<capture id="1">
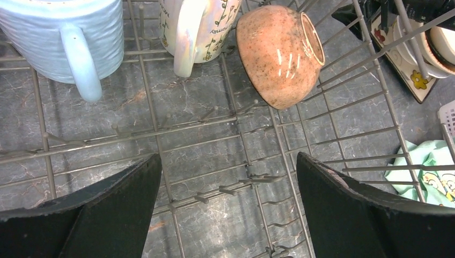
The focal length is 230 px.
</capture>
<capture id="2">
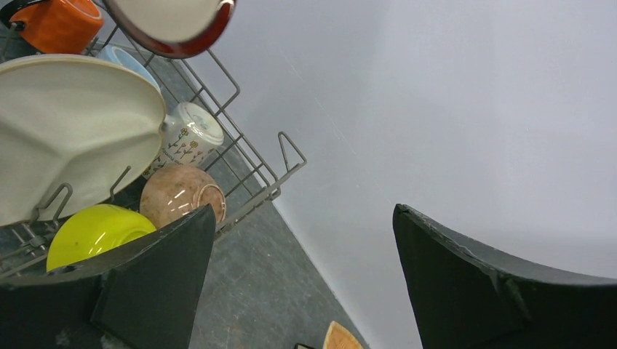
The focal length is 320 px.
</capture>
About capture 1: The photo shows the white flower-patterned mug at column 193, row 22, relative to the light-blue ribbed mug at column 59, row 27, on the right.
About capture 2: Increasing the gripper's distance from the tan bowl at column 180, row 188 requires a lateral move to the right.
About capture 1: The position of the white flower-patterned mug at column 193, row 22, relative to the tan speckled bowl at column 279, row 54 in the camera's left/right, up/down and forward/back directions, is 8.2 cm left, 1.3 cm up and 4.4 cm back.
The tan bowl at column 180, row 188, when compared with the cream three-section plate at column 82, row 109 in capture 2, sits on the right.
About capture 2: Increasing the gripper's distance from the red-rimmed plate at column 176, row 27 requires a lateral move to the right.
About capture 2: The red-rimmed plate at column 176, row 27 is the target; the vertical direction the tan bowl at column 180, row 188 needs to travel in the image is up.
